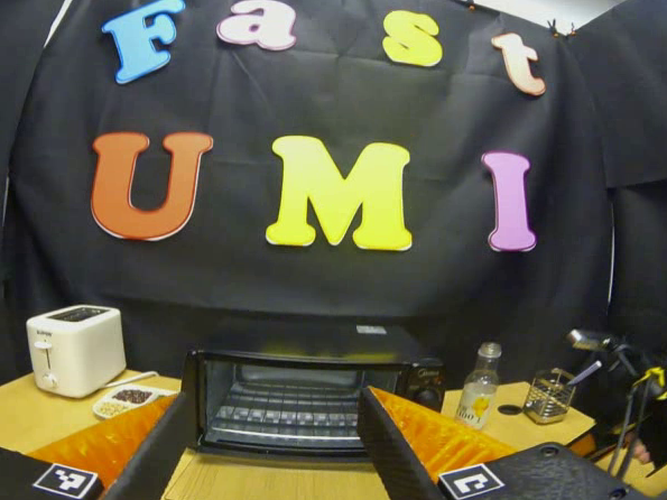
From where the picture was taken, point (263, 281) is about 29.7 inches away.
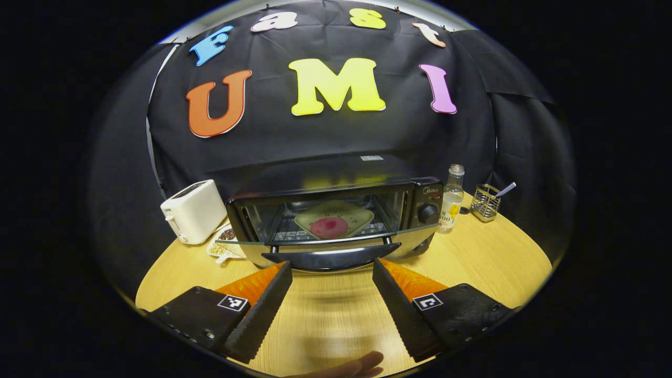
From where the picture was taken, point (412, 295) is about 3.0 inches away.
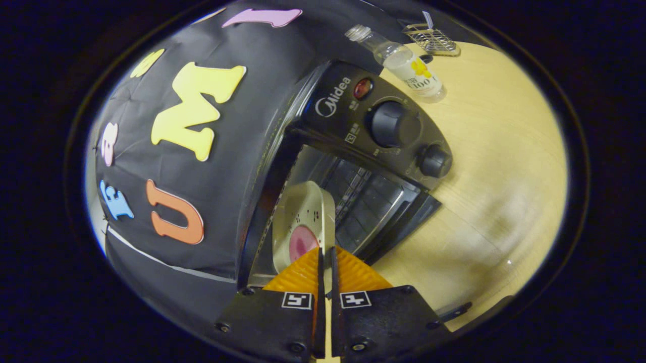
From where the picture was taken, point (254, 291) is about 2.4 inches away.
